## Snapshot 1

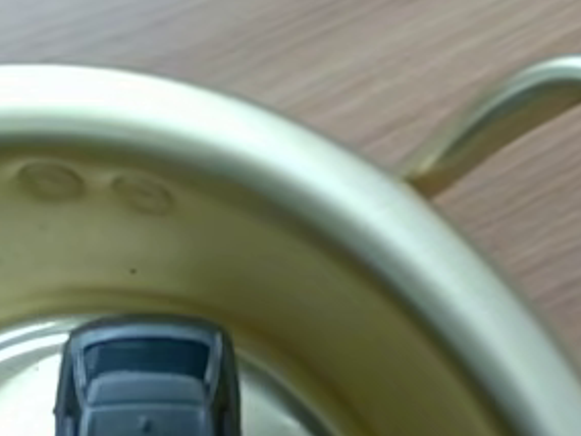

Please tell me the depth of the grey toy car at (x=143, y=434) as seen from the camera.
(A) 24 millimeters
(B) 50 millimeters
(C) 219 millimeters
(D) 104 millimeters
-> D
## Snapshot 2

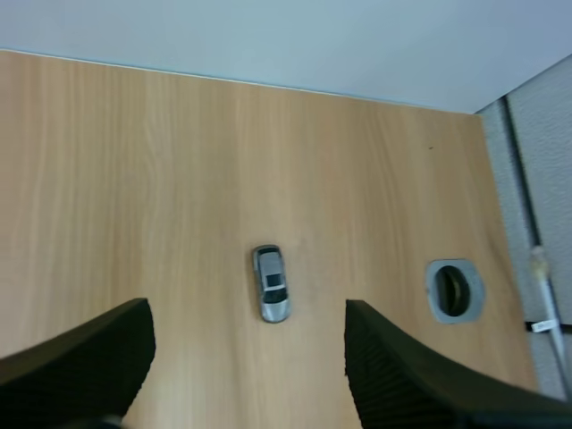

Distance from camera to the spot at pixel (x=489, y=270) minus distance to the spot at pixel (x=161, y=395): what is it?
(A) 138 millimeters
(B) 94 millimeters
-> A
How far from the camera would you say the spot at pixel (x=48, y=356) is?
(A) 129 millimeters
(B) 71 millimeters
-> B
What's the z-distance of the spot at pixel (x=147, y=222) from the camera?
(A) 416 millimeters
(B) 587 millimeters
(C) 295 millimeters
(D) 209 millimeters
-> C
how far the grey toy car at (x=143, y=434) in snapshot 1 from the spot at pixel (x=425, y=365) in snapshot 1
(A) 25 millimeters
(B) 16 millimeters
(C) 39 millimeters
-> C
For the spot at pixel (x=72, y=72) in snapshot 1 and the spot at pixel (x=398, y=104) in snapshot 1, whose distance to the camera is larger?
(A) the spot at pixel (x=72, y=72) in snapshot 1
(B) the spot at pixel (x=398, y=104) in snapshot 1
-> B
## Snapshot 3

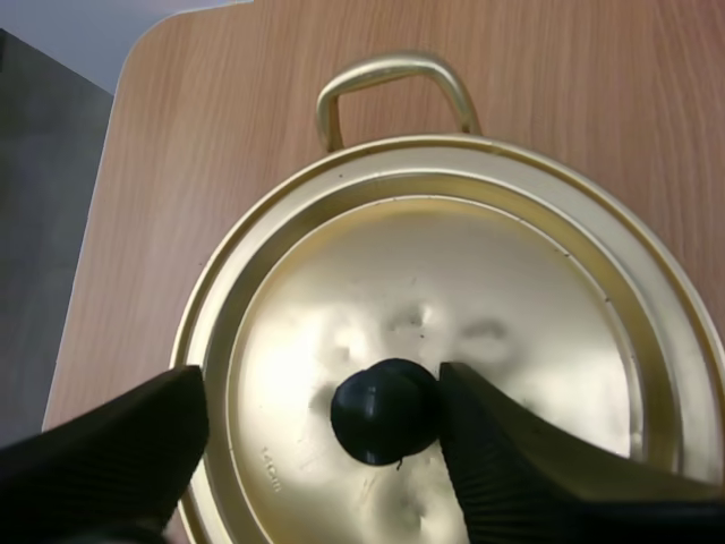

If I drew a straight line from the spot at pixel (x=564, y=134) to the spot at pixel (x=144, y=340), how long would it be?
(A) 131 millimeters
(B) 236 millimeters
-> B
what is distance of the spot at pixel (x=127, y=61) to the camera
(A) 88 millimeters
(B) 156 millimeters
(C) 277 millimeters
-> C
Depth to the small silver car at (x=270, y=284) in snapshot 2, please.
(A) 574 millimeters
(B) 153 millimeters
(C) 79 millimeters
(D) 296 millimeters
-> D
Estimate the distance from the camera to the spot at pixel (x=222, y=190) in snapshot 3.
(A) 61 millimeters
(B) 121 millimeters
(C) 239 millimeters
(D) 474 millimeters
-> C
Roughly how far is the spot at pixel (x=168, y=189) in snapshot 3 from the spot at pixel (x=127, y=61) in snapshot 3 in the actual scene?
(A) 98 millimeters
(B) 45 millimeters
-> A
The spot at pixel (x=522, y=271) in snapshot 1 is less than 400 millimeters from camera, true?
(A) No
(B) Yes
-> B
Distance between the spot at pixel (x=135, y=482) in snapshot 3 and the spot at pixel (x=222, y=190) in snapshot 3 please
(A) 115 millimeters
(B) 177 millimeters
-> B
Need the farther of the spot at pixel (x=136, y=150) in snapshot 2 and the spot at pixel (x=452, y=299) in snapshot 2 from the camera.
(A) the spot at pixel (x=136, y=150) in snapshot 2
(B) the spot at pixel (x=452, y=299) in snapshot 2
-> B
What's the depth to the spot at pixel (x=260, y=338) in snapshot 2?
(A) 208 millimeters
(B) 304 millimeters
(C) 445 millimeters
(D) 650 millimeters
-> B
